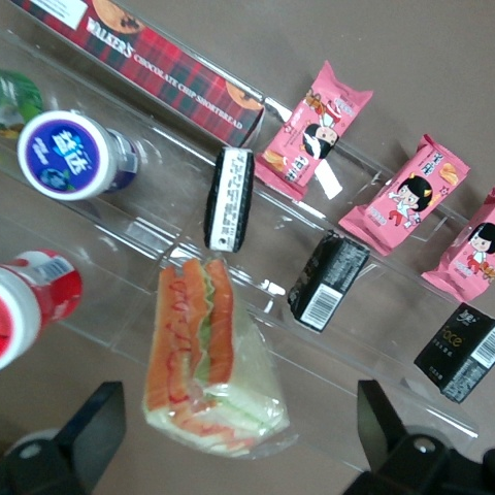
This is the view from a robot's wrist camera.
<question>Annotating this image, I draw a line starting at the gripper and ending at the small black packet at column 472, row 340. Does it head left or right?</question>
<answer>right</answer>
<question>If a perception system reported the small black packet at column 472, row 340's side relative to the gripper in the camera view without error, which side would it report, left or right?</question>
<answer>right</answer>
